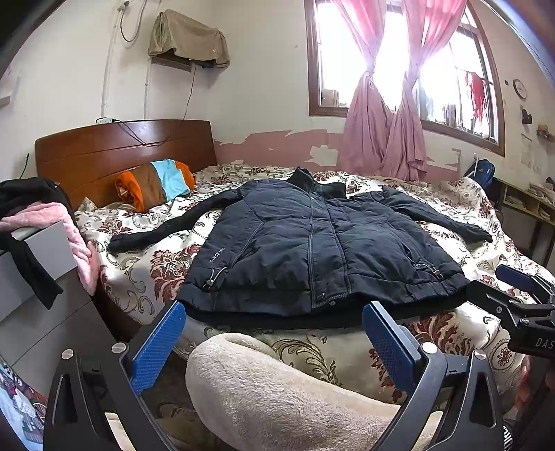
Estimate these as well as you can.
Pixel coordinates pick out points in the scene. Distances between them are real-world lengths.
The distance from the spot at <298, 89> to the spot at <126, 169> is 134 cm.
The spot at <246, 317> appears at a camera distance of 28 cm.
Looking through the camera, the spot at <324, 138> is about 146 cm away.
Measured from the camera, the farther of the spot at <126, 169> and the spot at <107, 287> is the spot at <126, 169>.
